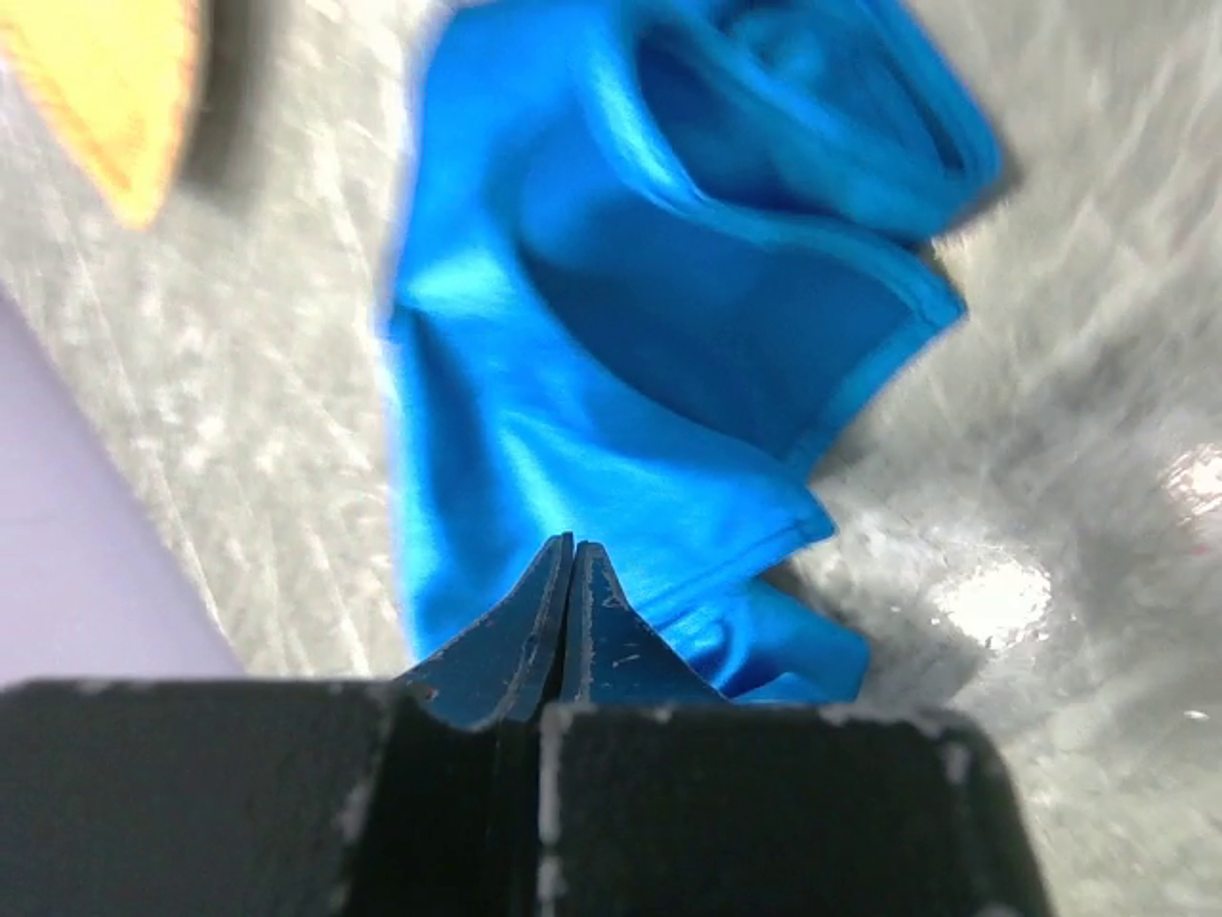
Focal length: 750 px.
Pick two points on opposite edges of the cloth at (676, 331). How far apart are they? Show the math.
Real size ~ 13.1 cm
Edges: (393, 294), (904, 361)
Size in pixels = sqrt((904 - 393)**2 + (361 - 294)**2) = 515 px
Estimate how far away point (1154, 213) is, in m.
0.159
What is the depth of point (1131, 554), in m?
0.176
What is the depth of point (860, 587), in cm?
21.6
